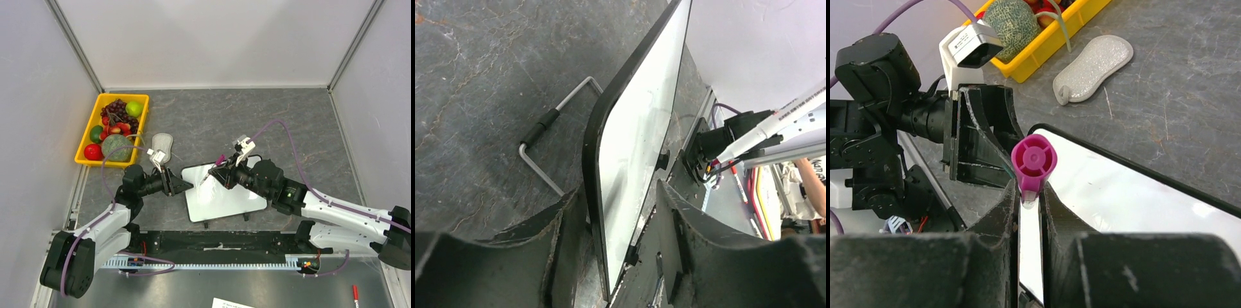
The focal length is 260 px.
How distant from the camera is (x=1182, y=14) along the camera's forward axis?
0.447 meters

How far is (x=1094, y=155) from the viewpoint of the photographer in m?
0.236

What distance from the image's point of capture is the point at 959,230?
434 mm

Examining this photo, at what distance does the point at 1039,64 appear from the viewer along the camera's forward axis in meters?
0.525

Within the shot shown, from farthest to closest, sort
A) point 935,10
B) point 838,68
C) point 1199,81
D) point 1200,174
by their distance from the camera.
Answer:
1. point 935,10
2. point 1199,81
3. point 1200,174
4. point 838,68

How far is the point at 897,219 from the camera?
50.3 centimetres

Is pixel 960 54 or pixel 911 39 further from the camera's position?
pixel 911 39

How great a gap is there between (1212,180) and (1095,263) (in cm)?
35.3

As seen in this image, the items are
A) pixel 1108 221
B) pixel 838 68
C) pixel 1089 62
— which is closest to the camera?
pixel 1108 221

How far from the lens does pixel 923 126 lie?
296 millimetres

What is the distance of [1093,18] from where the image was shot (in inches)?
21.08

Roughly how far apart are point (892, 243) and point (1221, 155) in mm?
387

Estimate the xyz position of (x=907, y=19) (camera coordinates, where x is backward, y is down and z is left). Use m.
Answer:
(-0.579, -0.303, 0.287)

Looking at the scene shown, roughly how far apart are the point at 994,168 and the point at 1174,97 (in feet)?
0.964

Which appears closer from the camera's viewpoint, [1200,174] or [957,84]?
[957,84]

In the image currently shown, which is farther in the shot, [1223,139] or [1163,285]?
[1223,139]

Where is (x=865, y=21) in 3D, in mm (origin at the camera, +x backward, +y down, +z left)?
(-537, -279, 356)

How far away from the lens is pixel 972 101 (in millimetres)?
256

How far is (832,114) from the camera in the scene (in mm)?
296

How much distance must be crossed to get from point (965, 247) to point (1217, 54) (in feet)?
1.584

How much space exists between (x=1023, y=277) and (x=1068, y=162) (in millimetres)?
170

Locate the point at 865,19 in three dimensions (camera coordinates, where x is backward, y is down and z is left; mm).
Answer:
(-536, -281, 355)

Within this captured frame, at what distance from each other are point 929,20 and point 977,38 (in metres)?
0.458
